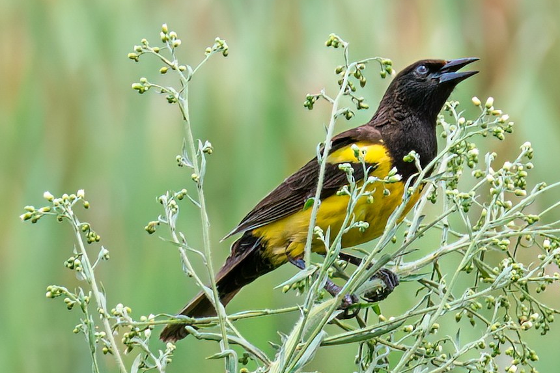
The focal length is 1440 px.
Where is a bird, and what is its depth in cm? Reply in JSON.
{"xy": [298, 189], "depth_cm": 82.3}
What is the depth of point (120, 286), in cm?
114.5
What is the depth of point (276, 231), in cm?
84.1
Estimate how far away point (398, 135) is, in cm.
87.4
